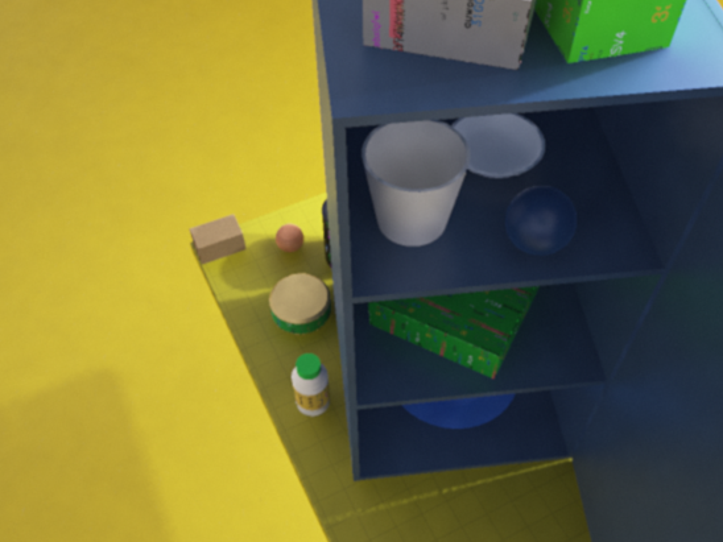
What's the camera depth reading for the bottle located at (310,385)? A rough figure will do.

0.90 m

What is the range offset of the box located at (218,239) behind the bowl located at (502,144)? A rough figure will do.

0.39 m

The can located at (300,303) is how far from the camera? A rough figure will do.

1.02 m

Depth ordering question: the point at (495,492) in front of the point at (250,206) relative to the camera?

yep

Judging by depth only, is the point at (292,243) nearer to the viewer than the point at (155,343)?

yep

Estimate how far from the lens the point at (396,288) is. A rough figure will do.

0.61 m

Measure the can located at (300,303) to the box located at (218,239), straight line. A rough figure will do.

0.17 m

